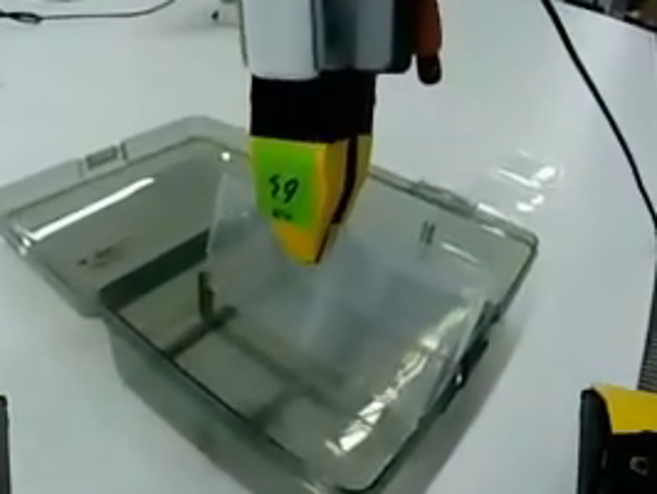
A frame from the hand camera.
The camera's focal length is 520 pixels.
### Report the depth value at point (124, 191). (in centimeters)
About 26.2 cm.

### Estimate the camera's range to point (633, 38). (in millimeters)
It's 1159 mm away.

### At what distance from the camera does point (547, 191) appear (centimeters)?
37.6 cm.

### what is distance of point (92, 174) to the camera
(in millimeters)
271 mm or so.

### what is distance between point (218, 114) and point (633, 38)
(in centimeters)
It comes to 126.5 cm.

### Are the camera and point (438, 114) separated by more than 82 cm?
No.

